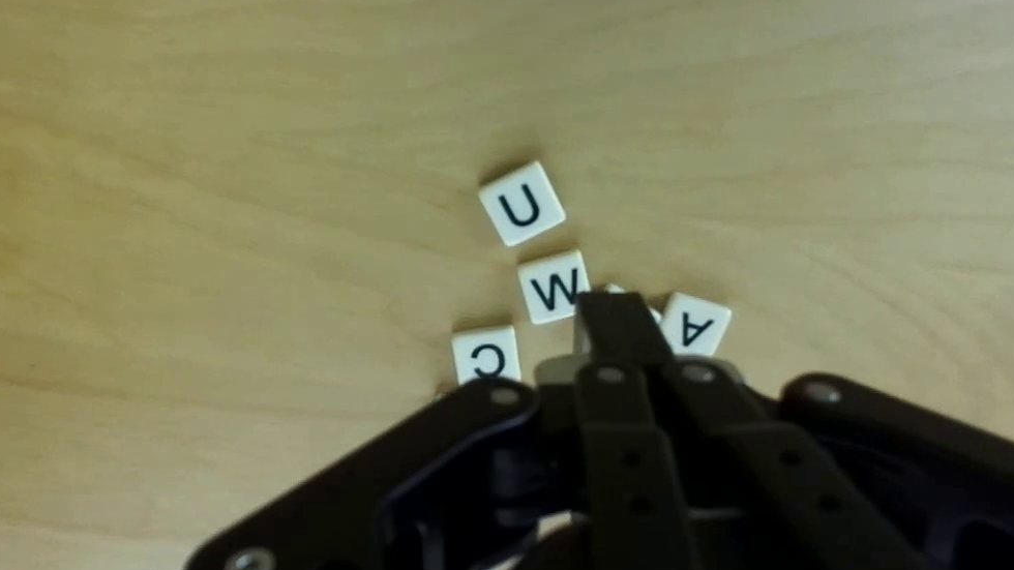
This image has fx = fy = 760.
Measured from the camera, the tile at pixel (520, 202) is 20.6cm away.
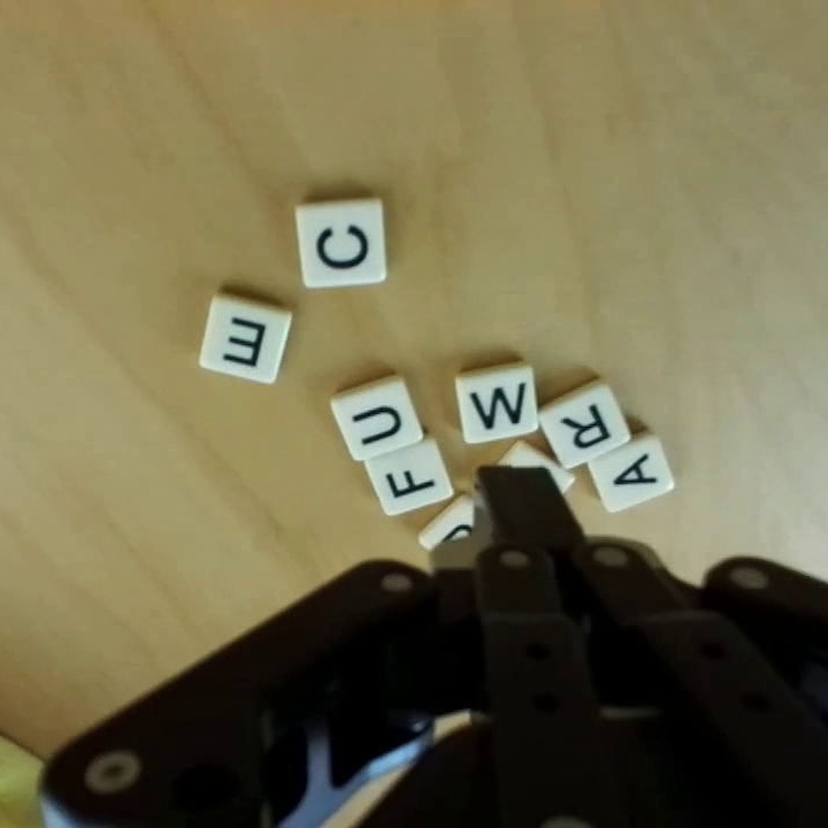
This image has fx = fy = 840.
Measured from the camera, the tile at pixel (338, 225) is 18.4cm away.
